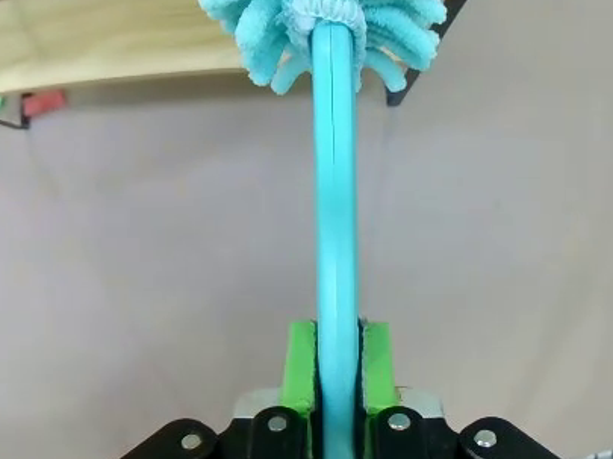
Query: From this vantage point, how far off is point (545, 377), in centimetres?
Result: approx. 54.0 cm
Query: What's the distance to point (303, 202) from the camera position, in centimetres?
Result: approx. 54.3 cm
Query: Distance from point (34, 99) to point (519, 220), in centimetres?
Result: approx. 54.0 cm
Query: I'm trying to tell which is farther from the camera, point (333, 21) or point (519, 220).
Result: point (519, 220)
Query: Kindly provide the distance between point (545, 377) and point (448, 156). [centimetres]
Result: approx. 26.1 cm
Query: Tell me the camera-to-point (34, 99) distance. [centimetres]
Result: approx. 54.9 cm
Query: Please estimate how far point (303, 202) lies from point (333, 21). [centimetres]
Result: approx. 42.1 cm
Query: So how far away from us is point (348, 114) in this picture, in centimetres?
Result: approx. 12.5 cm
